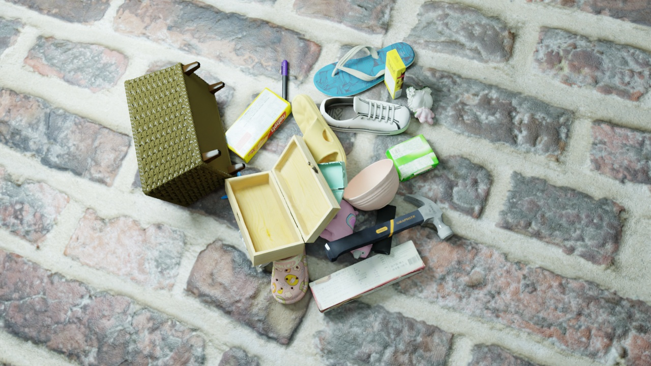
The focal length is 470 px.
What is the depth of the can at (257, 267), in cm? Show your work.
Edge pixels: (238, 232), (268, 265)
True size across the line of sight ≈ 11.1 cm
Apparent size = √((268 - 238)² + (265 - 232)²) = 45 px
Distance = focal length × true size / apparent size = 470 × 11.1 / 45 = 115.9 cm
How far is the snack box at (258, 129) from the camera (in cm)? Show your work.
Edge pixels: (280, 96), (233, 152)
True size across the line of sight ≈ 20.0 cm
Apparent size = √((280 - 233)² + (152 - 96)²) = 73 px
Distance = focal length × true size / apparent size = 470 × 20.0 / 73 = 128.8 cm
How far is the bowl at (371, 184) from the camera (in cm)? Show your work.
Edge pixels: (343, 198), (393, 161)
True size across the line of sight ≈ 15.2 cm
Apparent size = √((393 - 343)² + (198 - 161)²) = 62 px
Distance = focal length × true size / apparent size = 470 × 15.2 / 62 = 115.2 cm
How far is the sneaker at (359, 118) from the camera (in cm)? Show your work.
Edge pixels: (319, 110), (410, 118)
True size across the line of sight ≈ 24.0 cm
Apparent size = √((410 - 319)² + (118 - 110)²) = 91 px
Distance = focal length × true size / apparent size = 470 × 24.0 / 91 = 124.0 cm
